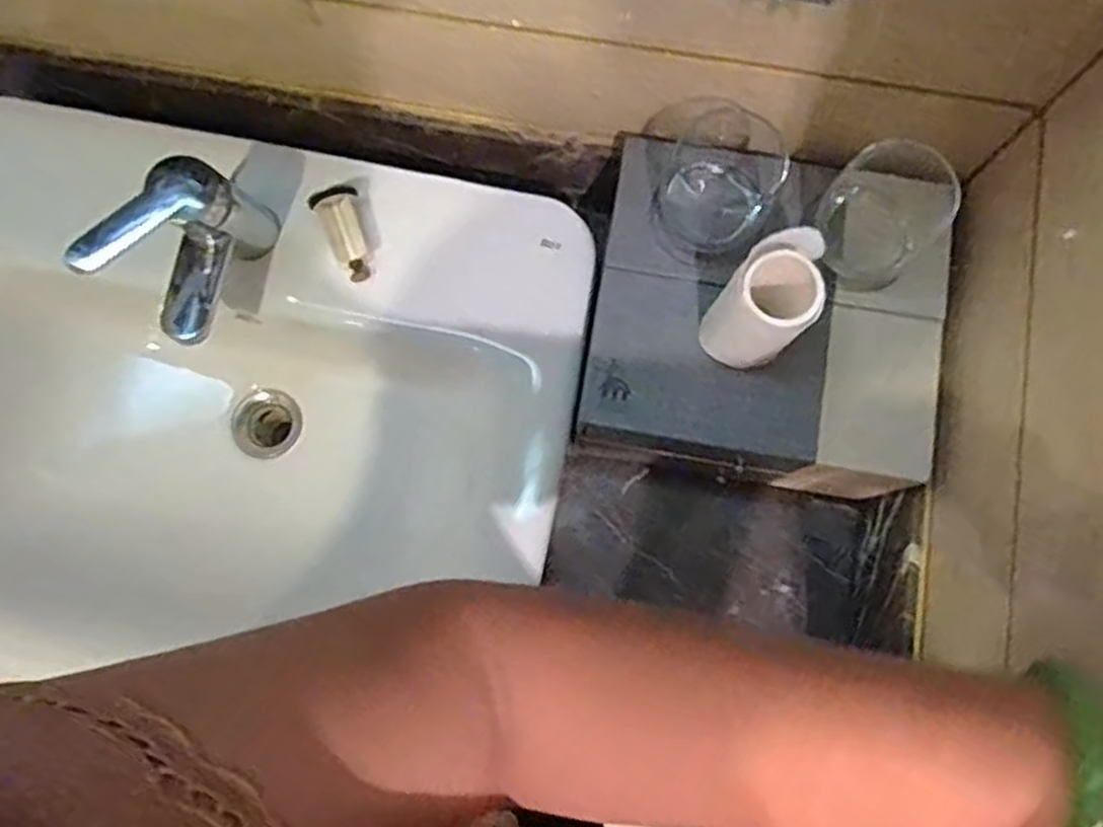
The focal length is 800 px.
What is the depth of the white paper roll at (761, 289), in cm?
53.5
